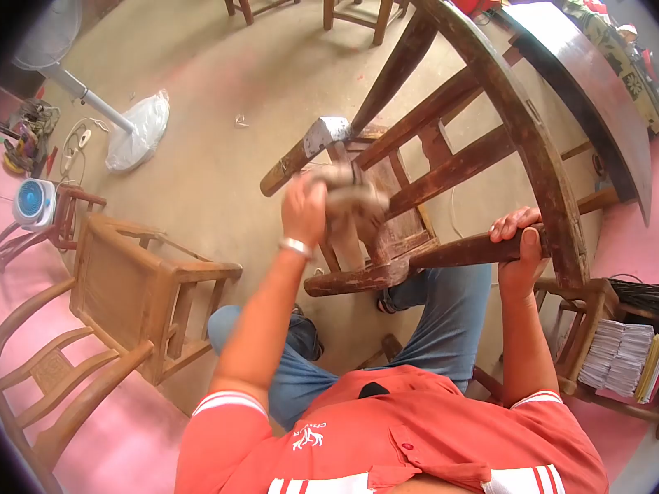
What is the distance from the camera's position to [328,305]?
0.869 m

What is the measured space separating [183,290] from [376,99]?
0.591 m

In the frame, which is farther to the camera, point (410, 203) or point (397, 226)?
point (397, 226)

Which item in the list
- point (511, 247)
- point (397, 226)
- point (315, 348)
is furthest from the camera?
point (315, 348)

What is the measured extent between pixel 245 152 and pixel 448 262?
84.4 cm

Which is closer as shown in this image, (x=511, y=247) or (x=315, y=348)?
(x=511, y=247)

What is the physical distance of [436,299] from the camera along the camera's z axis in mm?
476

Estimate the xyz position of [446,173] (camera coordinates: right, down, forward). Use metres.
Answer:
(0.142, -0.092, 0.277)

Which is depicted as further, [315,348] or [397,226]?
[315,348]

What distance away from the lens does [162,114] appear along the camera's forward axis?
87.8 cm

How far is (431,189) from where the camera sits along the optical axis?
1.021 ft

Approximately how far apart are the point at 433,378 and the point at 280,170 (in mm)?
595

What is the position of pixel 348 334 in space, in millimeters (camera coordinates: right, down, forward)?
(69, 324, 893)

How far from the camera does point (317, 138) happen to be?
51.2 centimetres

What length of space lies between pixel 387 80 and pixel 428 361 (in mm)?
524

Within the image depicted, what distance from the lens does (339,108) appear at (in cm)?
93.5

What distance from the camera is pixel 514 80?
0.148 meters

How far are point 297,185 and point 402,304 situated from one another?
50.2cm

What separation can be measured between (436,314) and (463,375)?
14.9 centimetres

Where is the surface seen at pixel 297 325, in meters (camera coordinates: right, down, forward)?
(-0.096, 0.230, 0.715)

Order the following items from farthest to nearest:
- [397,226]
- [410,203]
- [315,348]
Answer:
[315,348], [397,226], [410,203]

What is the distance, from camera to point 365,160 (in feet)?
1.362

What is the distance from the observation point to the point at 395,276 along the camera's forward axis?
48.7 cm
